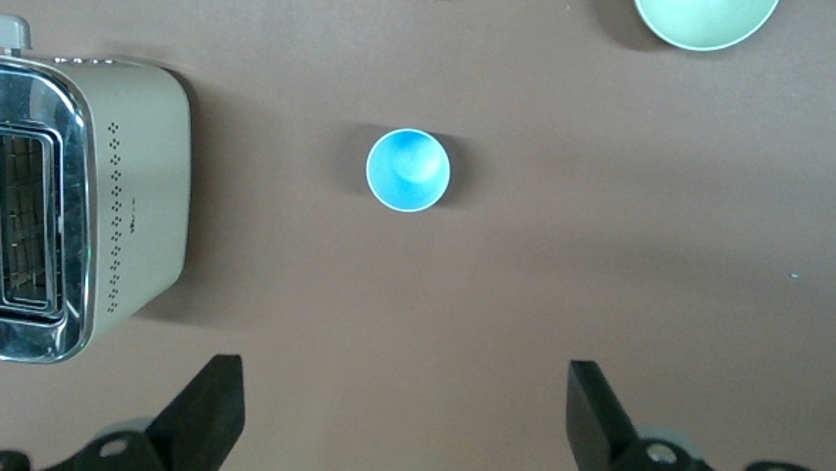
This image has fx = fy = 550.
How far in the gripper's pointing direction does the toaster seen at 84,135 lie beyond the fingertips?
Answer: The toaster seen at 84,135 is 258 mm ahead.
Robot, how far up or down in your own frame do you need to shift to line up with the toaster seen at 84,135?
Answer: 74 mm up in the tool frame.
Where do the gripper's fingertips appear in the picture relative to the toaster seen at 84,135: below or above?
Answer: The gripper's fingertips appear below the toaster seen at 84,135 in the picture.
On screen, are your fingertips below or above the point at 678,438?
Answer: The fingertips appear above the point at 678,438 in the image.
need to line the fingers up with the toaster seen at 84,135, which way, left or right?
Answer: Easy: left.
